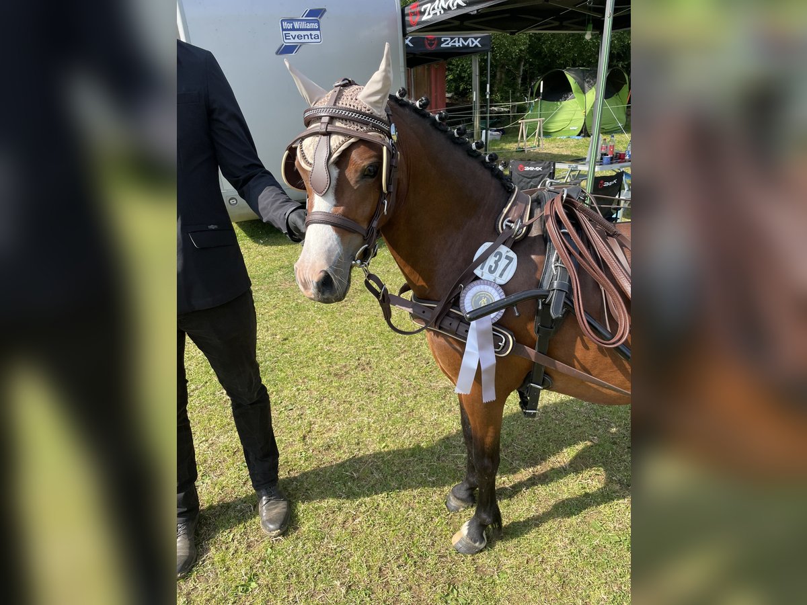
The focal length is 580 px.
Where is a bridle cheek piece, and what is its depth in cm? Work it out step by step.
Position in the image: (323, 158)
Edge pixels: (331, 91), (366, 270)
Apparent span = √((366 - 331)² + (270 - 91)²) = 182 px
Real span ≈ 42.2 cm
Distance from the camera = focal length · real span / apparent span = 580 · 42.2 / 182 = 134.5 cm
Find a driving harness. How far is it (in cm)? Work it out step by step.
Position in the image: (508, 230)
Edge pixels: (295, 138), (627, 349)
Apparent span = √((627 - 295)² + (349 - 138)²) = 393 px
Real span ≈ 100.0 cm
Distance from the camera = focal length · real span / apparent span = 580 · 100.0 / 393 = 147.6 cm
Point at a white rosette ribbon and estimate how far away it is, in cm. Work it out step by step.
Position in the image: (480, 340)
Edge pixels: (481, 400), (483, 279)
Apparent span = √((483 - 481)² + (400 - 279)²) = 121 px
Real span ≈ 31.8 cm
Distance from the camera = focal length · real span / apparent span = 580 · 31.8 / 121 = 152.4 cm
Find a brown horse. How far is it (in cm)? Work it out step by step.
Position in the image: (429, 253)
Edge pixels: (292, 68), (497, 532)
Apparent span = √((497 - 292)² + (532 - 68)²) = 507 px
Real span ≈ 133.7 cm
Distance from the camera = focal length · real span / apparent span = 580 · 133.7 / 507 = 153.0 cm
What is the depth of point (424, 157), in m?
1.498
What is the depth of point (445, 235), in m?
1.548
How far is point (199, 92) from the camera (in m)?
1.529
